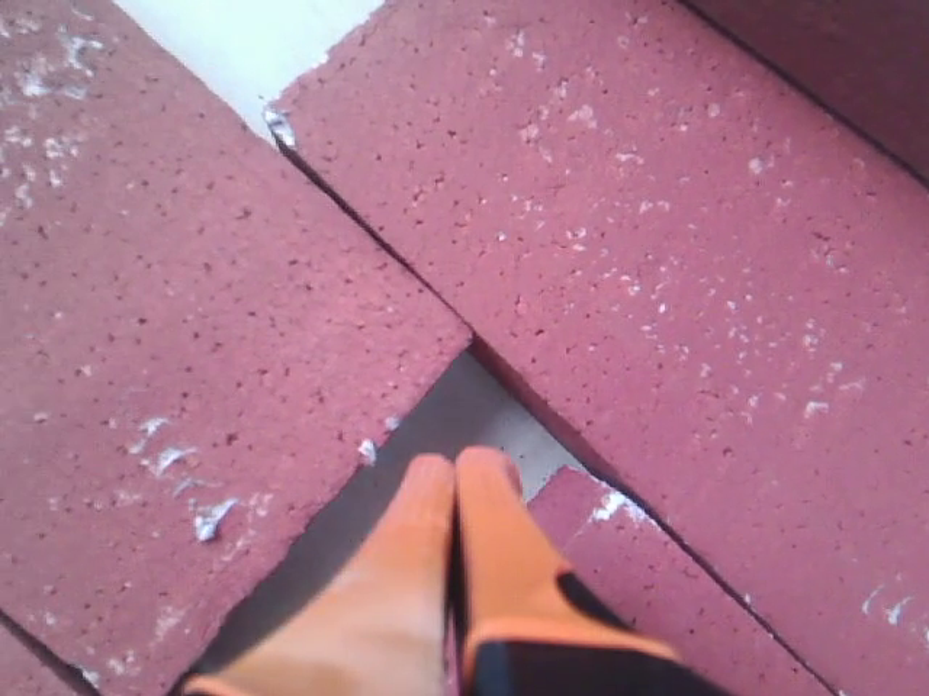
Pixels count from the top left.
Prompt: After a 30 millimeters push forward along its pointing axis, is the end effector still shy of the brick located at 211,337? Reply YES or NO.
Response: YES.

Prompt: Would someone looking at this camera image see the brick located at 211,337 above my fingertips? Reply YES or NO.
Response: YES.

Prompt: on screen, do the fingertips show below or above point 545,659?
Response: In the image, the fingertips are above point 545,659.

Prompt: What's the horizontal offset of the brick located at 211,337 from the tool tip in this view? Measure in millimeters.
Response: From here, 57 millimeters left.

